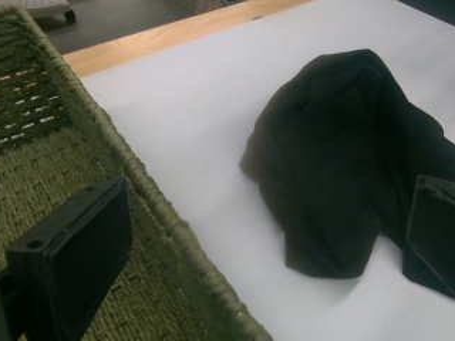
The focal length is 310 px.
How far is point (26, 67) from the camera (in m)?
0.26
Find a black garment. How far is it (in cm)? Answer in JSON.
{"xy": [344, 142], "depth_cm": 22.0}
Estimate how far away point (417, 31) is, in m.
0.51
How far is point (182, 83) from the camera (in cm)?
38.2
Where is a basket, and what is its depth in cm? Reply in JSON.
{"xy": [30, 144], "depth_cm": 29.2}
